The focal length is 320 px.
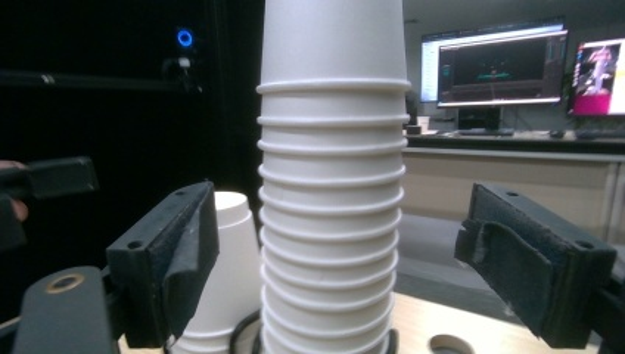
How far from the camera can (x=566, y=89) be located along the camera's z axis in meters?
1.535

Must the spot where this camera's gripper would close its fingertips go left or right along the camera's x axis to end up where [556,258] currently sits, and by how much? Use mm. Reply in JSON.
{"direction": "right", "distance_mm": 43}

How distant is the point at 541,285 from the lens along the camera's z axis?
6.9cm

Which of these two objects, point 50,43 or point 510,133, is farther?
point 510,133

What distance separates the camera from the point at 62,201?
111.9 cm

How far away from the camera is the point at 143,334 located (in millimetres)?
67

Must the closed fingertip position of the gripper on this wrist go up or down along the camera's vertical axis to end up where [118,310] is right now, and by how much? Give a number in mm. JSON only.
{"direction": "down", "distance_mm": 18}

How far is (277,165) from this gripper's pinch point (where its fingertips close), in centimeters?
6.2

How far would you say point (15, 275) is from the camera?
1.040m

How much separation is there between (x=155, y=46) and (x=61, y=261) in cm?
89.4

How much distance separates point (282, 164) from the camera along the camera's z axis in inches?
6.45

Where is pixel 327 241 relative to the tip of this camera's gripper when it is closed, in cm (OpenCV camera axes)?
(-0.1, 2.4, 5.0)

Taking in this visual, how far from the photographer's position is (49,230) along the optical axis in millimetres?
1100

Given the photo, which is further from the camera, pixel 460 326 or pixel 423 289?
pixel 423 289

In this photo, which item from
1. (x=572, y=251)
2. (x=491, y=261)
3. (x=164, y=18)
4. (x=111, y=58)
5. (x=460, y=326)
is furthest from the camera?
(x=164, y=18)

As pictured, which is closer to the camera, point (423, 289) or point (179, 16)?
point (179, 16)

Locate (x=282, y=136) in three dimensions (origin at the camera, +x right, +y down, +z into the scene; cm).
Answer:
(-1.5, -2.1, 16.1)

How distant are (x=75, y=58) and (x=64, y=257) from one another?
70.3cm

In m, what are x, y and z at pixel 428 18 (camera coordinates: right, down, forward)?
(1.581, -2.161, 4.301)

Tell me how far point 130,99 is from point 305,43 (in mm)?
1352

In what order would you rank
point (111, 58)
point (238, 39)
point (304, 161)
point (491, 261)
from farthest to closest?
point (238, 39) → point (111, 58) → point (304, 161) → point (491, 261)

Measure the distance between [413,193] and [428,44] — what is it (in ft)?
11.203

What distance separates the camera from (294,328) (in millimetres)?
179

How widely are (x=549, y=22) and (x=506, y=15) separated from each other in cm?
49.3

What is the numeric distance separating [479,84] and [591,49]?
463 mm

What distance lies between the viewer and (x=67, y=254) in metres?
1.149

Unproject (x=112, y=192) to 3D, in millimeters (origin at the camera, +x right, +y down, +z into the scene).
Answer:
(-785, 56, 1258)
